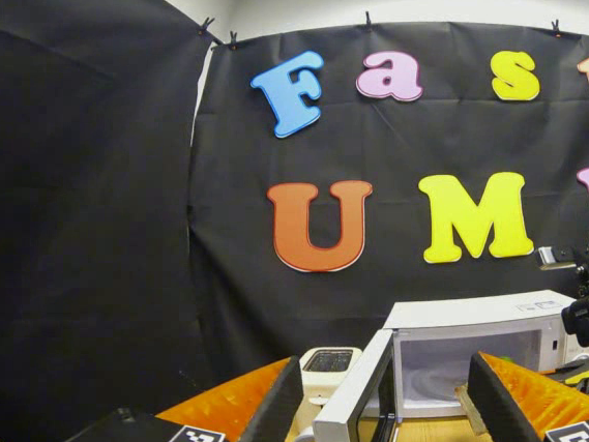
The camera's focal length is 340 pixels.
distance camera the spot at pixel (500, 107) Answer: 83.4 cm.
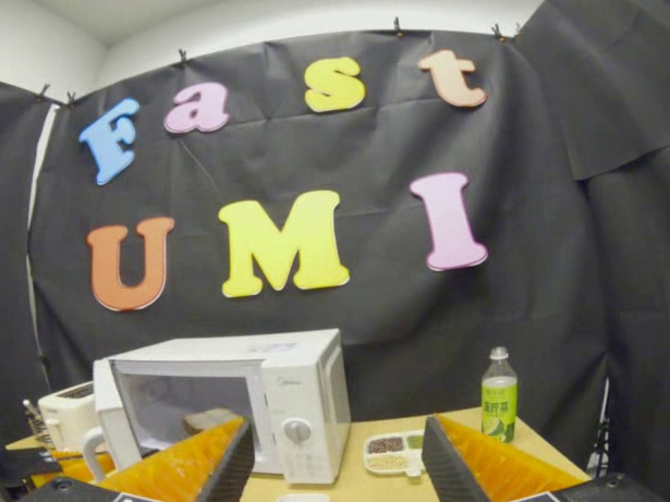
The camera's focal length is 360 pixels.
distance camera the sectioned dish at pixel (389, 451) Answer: 52.8 cm.
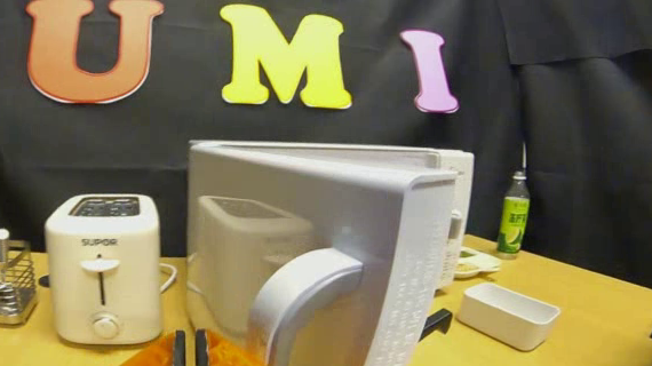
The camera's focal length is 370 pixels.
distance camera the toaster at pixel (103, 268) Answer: 27.5 cm.
